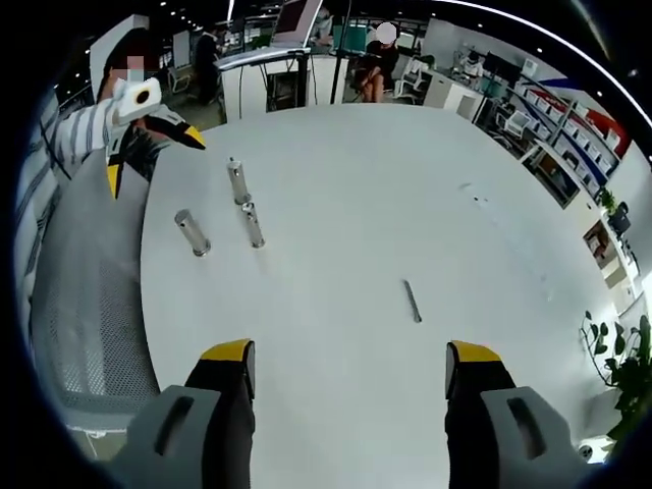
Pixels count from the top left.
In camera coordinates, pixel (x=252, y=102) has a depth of 150 cm.
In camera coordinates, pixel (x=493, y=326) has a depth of 22 cm.
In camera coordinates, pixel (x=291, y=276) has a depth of 23 cm.
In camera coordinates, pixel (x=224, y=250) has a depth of 24 cm.
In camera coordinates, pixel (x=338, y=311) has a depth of 22 cm.
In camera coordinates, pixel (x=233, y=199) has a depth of 29 cm.
